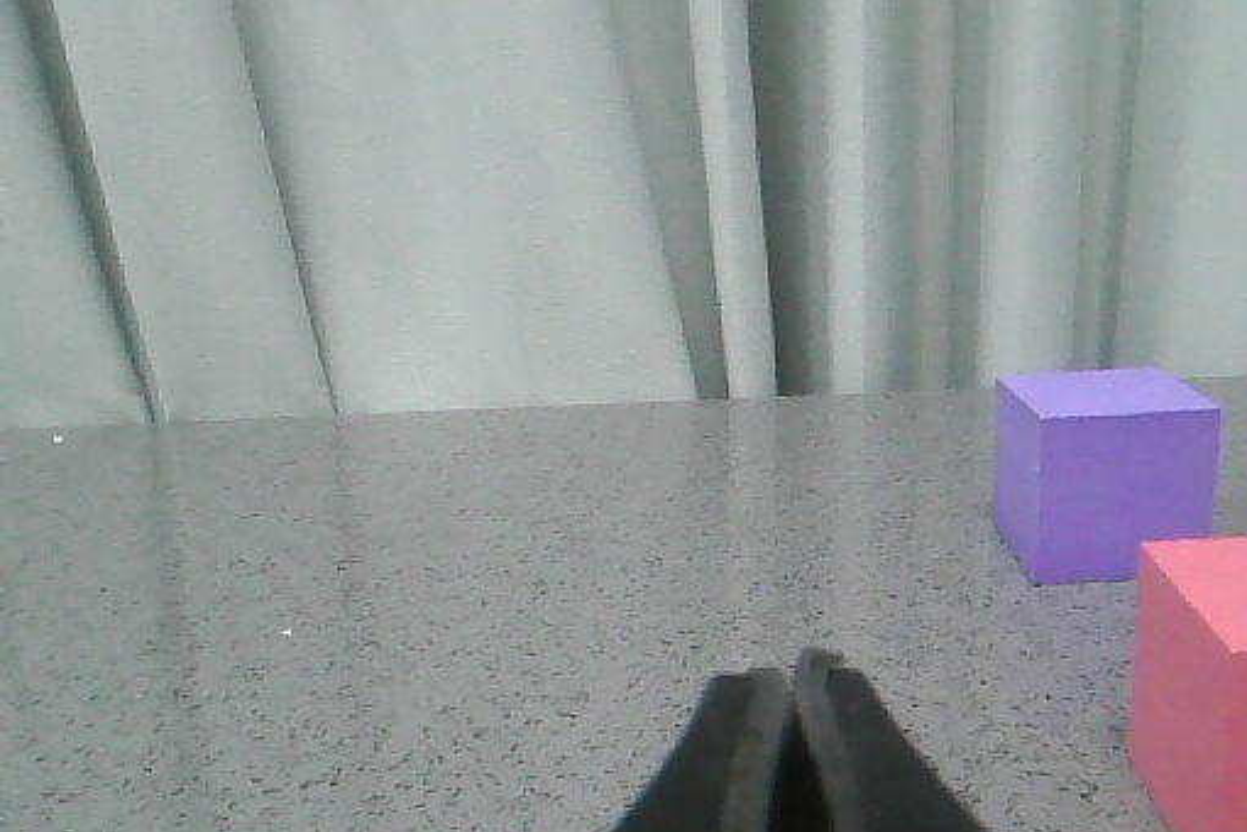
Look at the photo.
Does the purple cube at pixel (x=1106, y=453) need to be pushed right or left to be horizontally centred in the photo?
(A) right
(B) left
(B)
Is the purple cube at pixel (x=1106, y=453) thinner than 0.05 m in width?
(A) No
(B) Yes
(A)
